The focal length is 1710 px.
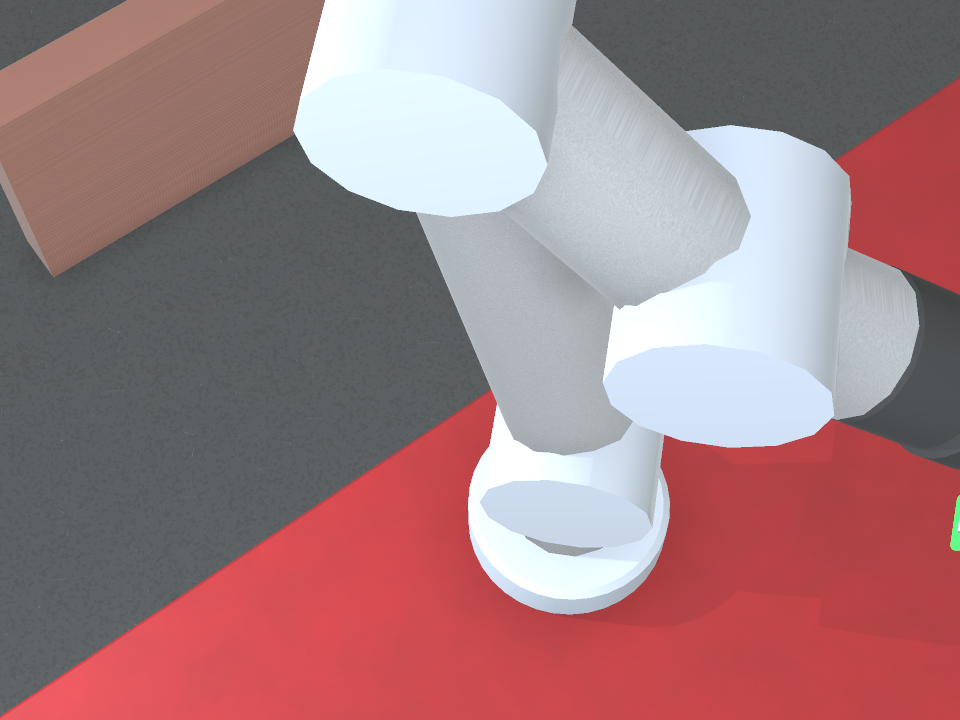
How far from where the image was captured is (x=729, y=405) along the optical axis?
65.6cm

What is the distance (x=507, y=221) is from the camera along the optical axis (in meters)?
0.65

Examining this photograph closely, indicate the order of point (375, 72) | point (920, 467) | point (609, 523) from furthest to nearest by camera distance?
point (920, 467) → point (609, 523) → point (375, 72)

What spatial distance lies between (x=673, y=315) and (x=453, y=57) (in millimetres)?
137

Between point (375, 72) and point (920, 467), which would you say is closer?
point (375, 72)

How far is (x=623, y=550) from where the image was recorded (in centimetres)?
96.4

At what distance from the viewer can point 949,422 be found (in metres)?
0.70

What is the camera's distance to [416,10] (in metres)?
0.56

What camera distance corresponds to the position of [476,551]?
988 millimetres

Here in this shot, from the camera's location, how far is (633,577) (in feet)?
3.15

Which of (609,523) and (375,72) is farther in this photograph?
(609,523)

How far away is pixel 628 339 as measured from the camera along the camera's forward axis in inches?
25.12

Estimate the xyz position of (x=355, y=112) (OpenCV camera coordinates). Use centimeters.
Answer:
(-4.2, -8.3, 57.2)

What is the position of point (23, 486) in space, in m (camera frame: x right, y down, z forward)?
(-0.541, 0.150, 2.024)

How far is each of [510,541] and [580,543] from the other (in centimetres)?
7.5

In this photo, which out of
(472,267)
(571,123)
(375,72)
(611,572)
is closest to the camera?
(375,72)

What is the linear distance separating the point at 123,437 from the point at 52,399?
10.4 cm

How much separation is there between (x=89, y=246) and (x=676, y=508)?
1302 millimetres

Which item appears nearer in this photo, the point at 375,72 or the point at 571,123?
the point at 375,72

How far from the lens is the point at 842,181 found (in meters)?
0.67

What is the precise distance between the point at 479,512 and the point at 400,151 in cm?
41.7

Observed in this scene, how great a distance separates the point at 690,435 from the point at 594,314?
3.41 inches

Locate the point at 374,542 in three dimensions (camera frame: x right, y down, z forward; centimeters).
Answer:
(-6.2, 10.7, 100.3)
